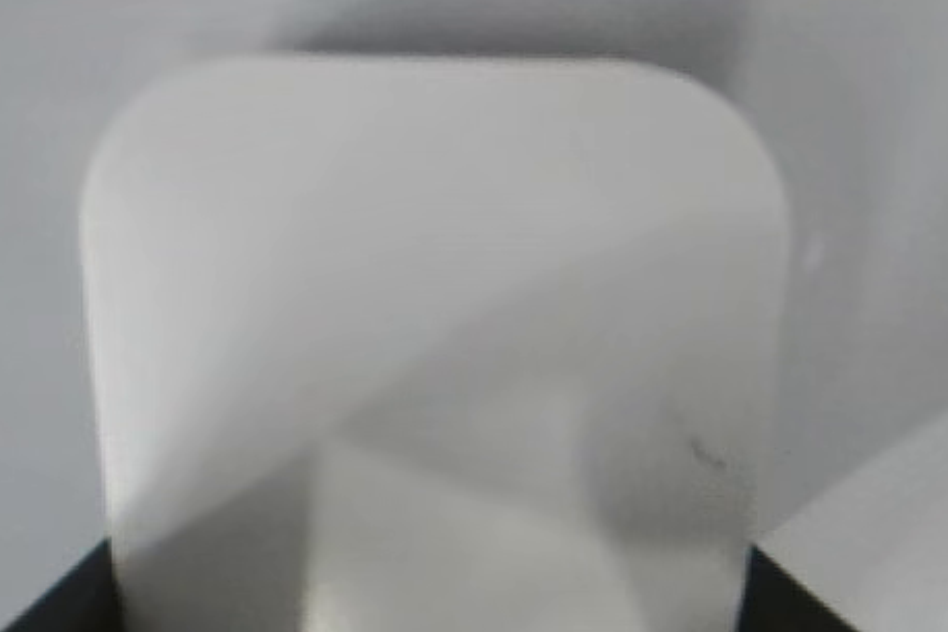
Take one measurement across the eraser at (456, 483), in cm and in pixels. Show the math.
True size ≈ 5.9 cm
Endpoints: (106, 483), (752, 483)
Size in pixels = 752 - 106 = 646 px
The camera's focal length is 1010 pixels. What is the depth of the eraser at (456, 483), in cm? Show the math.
Depth = focal length · true size / size in pixels = 1010 · 5.9 / 646 = 9.2 cm
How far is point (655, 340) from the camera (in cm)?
8.7
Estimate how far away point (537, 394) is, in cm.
8.9
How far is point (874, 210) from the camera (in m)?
0.11
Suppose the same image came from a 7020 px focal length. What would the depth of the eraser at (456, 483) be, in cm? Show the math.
Depth = focal length · true size / size in pixels = 7020 · 5.9 / 646 = 64.1 cm
